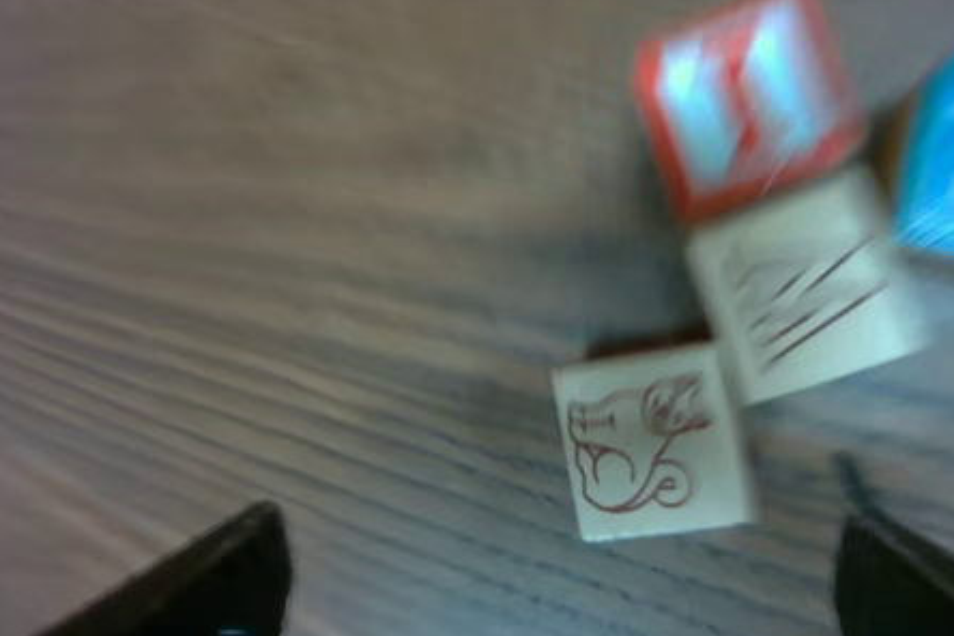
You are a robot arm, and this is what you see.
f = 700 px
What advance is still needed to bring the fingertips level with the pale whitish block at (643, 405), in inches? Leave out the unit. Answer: 1.1
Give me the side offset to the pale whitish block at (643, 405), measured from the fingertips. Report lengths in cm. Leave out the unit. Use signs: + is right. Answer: 1.5
